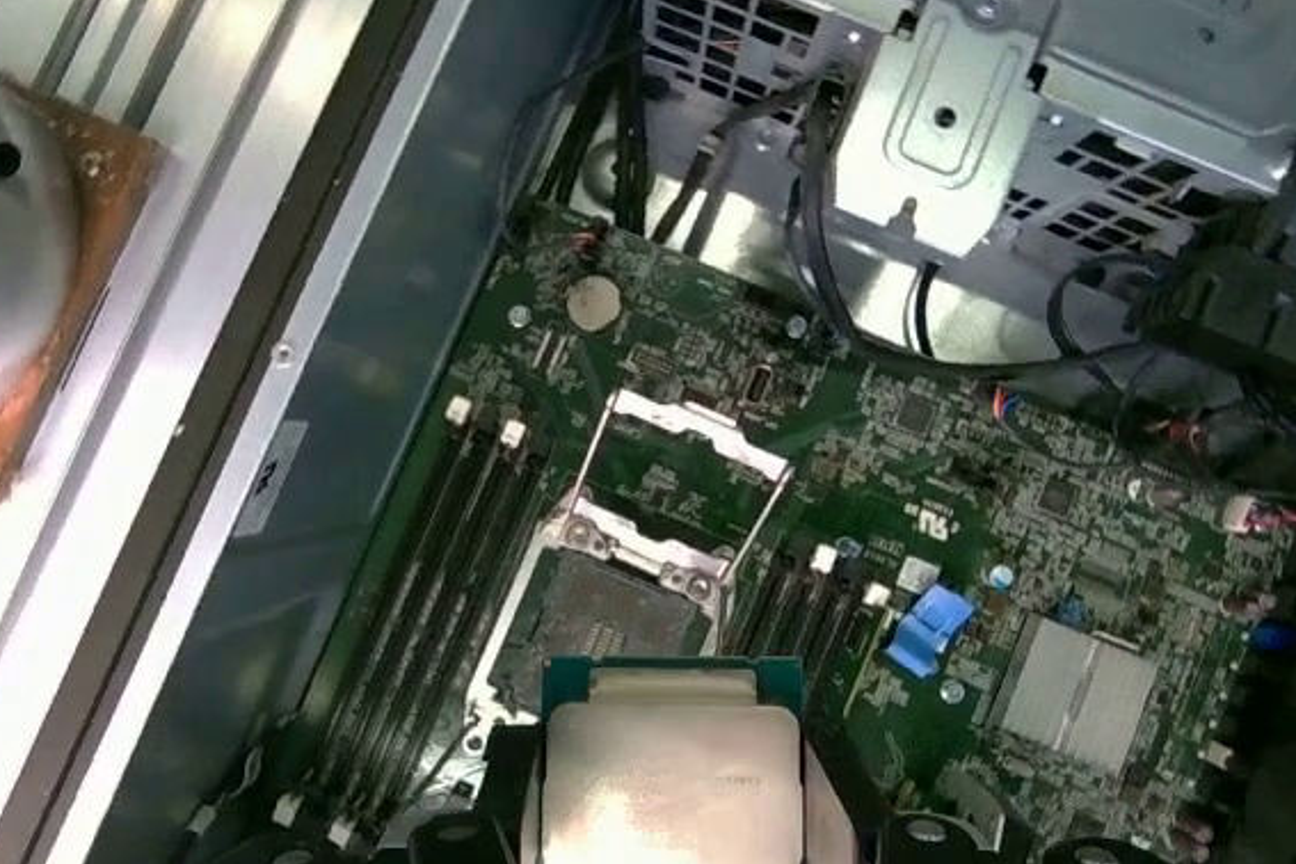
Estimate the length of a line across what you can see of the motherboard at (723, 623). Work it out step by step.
Physical size ≈ 30.2 cm
Edges: (392, 489), (1185, 810)
Size in pixels = √((1185 − 392)² + (810 − 489)²) = 856 px
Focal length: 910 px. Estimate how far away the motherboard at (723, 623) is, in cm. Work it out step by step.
Depth = focal length × physical size ÷ size in pixels = 910 × 30.2 ÷ 856 = 32.1 cm
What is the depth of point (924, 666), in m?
0.313
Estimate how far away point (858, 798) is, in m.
0.125
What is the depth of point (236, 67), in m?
0.361
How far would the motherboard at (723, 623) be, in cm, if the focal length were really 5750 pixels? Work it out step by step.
Depth = focal length × physical size ÷ size in pixels = 5750 × 30.2 ÷ 856 = 202.9 cm
